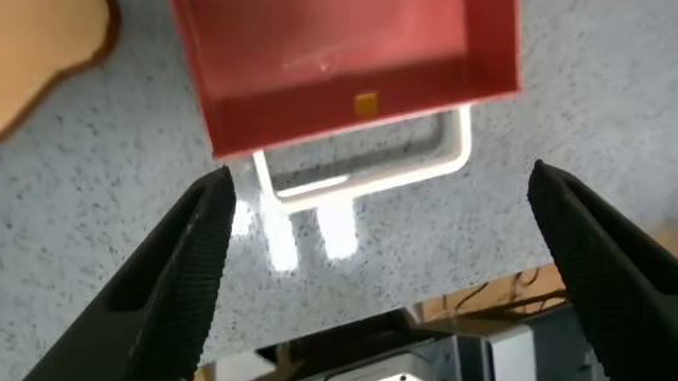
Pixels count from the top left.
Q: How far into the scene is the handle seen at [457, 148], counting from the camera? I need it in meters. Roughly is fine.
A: approx. 0.28 meters
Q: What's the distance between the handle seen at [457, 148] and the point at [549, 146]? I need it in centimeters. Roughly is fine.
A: approx. 11 centimeters
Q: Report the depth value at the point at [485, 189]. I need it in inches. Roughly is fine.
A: approx. 13 inches
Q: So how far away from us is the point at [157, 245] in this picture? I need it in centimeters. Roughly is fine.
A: approx. 9 centimeters
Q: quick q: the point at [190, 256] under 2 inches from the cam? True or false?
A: false
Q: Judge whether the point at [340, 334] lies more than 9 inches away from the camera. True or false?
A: true
